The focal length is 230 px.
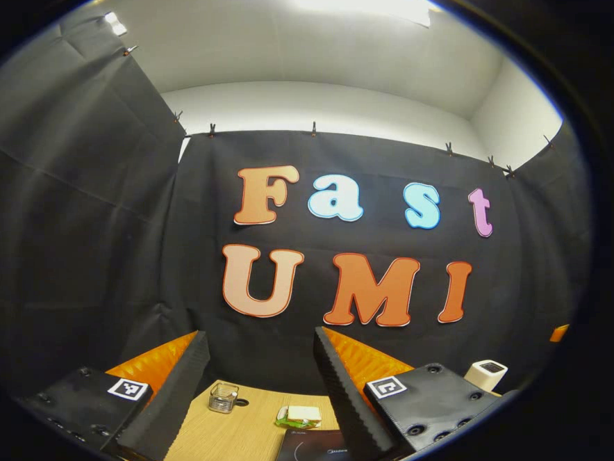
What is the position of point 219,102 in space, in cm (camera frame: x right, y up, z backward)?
(-86.6, 162.8, -194.2)

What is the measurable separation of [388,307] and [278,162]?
34.60 inches

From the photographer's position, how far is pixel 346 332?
0.784 meters

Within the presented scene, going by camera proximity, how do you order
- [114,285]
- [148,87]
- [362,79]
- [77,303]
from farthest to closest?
[362,79], [148,87], [114,285], [77,303]

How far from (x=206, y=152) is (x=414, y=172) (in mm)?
1083

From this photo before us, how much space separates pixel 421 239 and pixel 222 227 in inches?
34.38

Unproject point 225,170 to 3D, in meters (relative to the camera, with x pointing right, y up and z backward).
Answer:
(-0.396, 0.344, -1.019)

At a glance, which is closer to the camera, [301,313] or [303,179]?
[301,313]

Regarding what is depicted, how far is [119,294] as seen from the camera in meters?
0.522

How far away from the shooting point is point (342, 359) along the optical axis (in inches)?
4.23

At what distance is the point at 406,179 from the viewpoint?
956 mm

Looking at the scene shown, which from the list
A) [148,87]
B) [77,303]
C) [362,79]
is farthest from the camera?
[362,79]

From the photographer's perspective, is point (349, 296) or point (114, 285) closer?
point (114, 285)

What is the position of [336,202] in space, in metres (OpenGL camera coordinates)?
(0.129, 0.132, -0.938)

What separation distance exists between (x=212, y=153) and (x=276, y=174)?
404 millimetres

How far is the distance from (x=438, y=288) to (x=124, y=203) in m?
1.278

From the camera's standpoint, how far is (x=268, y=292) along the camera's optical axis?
83.6cm

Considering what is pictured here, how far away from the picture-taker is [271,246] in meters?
0.894

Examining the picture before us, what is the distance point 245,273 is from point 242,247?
0.402ft

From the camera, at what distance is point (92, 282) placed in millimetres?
401

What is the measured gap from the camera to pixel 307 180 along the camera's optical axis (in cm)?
98.0

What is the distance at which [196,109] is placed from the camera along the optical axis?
1.932m

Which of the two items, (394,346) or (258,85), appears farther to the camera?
(258,85)
